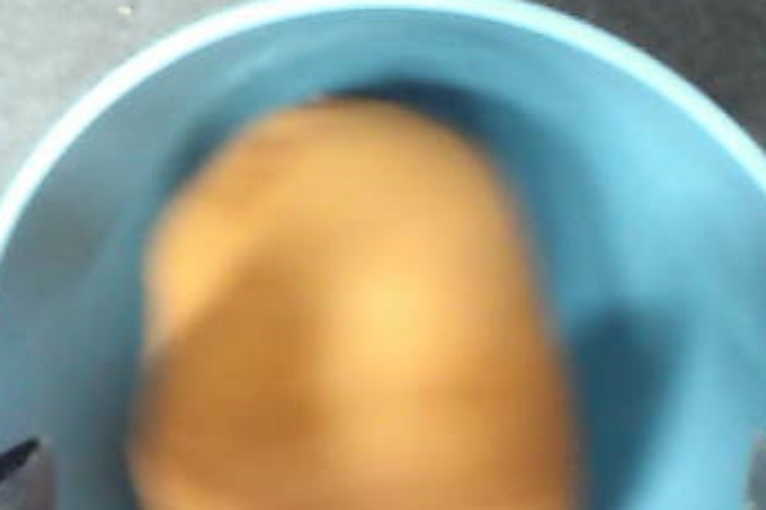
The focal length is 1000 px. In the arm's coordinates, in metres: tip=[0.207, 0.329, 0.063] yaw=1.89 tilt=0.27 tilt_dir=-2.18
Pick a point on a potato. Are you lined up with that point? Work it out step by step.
Potato: at (352, 464)
Going straight down, the gripper lands at: (417, 464)
Error right in the picture ≈ -0.007 m
Error up in the picture ≈ 0.001 m
Picture right, in the arm's axes = (cos(yaw), sin(yaw)) = (cos(1.89), sin(1.89)) = (-0.314, 0.949)
Picture up, in the arm's axes = (-sin(yaw), cos(yaw)) = (-0.949, -0.314)
Move = error right × picture right + error up × picture up = -0.007 × (-0.314, 0.949) + 0.001 × (-0.949, -0.314) = (0.001, -0.007) m
Target = tip + move = (0.207, 0.329) + (0.001, -0.007) = (0.208, 0.322) m
Length of the move = √(0.001² + (-0.007)²) = 0.007 m
Lined up (within 0.02 m)? 0.007 < 0.02, so yes
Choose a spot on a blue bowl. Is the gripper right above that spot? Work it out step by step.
Blue bowl: at (700, 306)
Going straight down, the gripper lands at: (417, 464)
Error right in the picture ≈ 0.040 m
Error up in the picture ≈ 0.016 m
Picture right, in the arm's axes = (cos(yaw), sin(yaw)) = (cos(1.89), sin(1.89)) = (-0.314, 0.949)
Picture up, in the arm's axes = (-sin(yaw), cos(yaw)) = (-0.949, -0.314)
Move = error right × picture right + error up × picture up = 0.040 × (-0.314, 0.949) + 0.016 × (-0.949, -0.314) = (-0.028, 0.033) m
Target = tip + move = (0.207, 0.329) + (-0.028, 0.033) = (0.179, 0.362) m
Length of the move = √((-0.028)² + 0.033²) = 0.043 m
Lined up (within 0.02 m)? 0.043 ≥ 0.02, so no
